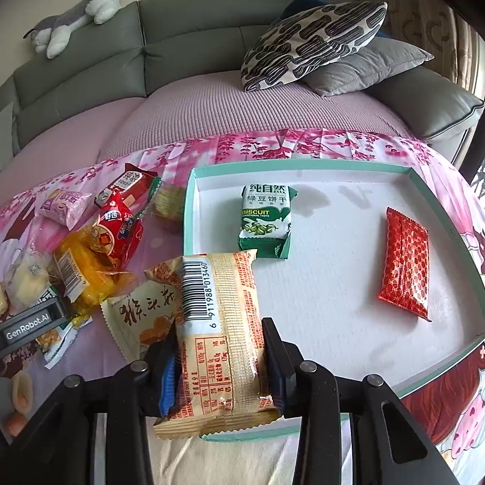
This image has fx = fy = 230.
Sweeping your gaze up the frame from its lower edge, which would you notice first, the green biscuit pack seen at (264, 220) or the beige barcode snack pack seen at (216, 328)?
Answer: The beige barcode snack pack.
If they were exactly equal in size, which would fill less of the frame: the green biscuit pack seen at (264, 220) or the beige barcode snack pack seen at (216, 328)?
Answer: The green biscuit pack.
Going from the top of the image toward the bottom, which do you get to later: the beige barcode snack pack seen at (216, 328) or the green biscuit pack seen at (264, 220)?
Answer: The beige barcode snack pack.
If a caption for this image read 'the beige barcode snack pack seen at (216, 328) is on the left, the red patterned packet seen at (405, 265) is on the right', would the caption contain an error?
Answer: No.
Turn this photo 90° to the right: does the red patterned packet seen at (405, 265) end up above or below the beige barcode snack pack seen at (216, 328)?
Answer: Below.
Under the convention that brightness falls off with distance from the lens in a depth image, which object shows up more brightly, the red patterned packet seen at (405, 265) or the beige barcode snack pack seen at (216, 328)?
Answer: The beige barcode snack pack.
